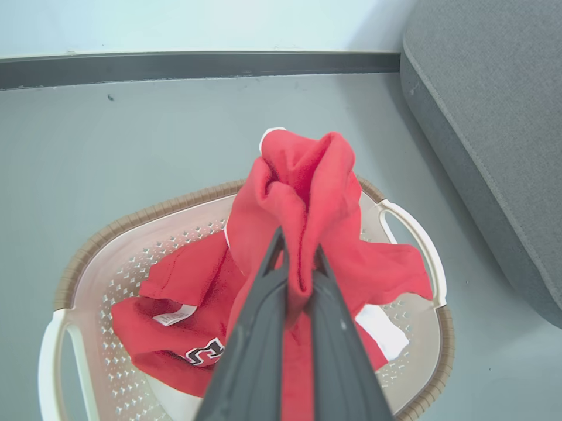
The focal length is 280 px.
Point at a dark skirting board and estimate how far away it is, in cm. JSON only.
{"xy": [152, 68], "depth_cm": 46.0}
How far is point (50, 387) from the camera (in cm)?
16.2
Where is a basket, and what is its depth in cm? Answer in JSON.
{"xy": [93, 275], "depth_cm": 22.5}
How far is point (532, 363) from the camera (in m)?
0.462
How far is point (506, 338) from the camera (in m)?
0.464
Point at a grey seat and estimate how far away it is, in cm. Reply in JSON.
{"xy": [550, 147], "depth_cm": 31.6}
